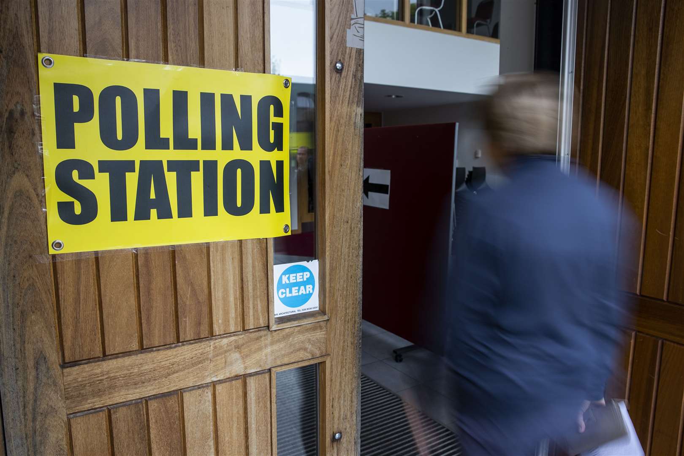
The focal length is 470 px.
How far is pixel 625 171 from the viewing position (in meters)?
1.86

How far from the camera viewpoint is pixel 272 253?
130 centimetres

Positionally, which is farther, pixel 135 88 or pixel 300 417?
pixel 300 417

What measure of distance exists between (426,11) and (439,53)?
0.78m

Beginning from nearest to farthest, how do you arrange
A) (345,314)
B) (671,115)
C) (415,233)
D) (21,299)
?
(21,299) < (345,314) < (671,115) < (415,233)

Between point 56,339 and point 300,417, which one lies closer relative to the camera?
point 56,339

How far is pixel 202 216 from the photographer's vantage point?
1.20 metres

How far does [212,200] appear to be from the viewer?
121 cm

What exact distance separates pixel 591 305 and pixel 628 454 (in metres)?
0.46

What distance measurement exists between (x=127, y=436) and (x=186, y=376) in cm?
19

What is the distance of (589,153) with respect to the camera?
1.97m

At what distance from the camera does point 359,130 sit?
140 cm

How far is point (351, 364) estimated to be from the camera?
1458 millimetres

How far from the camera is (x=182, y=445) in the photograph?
1.24 metres

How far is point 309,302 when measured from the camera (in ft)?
4.54

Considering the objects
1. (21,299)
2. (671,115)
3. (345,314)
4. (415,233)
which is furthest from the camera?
(415,233)

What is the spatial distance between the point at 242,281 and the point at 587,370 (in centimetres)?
90

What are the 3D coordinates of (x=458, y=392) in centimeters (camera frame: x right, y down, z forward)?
(31, 43, 125)

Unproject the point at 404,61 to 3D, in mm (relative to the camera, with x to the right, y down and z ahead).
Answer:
(1102, -2939, 8320)

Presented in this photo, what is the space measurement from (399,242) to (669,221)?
7.48 ft

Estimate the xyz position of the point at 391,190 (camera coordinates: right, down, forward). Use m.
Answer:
(0.42, -0.32, 3.97)

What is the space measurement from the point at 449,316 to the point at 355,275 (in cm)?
30

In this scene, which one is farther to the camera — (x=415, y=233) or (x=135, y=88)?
(x=415, y=233)
